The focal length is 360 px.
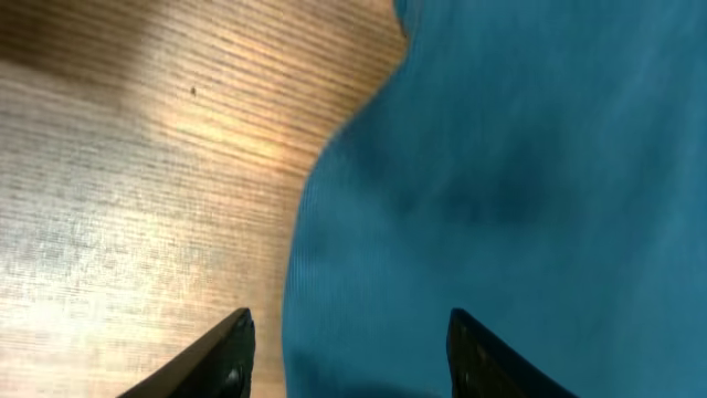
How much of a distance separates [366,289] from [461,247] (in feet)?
0.133

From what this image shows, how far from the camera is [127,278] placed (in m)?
0.124

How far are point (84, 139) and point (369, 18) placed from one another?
0.094 metres

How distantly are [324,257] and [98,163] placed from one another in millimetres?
79

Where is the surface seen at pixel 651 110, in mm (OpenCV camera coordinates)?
(111, -34, 132)

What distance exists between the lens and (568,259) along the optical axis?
0.150m

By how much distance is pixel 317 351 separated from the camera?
0.146 metres

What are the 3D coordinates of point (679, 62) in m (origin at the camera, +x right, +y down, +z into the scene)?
(0.117, -0.049, 0.127)

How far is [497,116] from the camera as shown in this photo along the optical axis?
124mm

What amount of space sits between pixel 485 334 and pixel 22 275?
0.144 meters

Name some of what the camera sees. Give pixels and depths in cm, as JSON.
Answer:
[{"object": "shirt", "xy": [519, 166], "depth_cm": 13.2}]

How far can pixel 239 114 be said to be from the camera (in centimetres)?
11.2

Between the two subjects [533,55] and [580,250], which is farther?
[580,250]

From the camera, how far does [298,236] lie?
0.421 feet

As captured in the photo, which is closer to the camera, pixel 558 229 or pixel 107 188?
pixel 107 188

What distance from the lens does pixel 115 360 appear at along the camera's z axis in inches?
5.25

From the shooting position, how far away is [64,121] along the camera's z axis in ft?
0.343
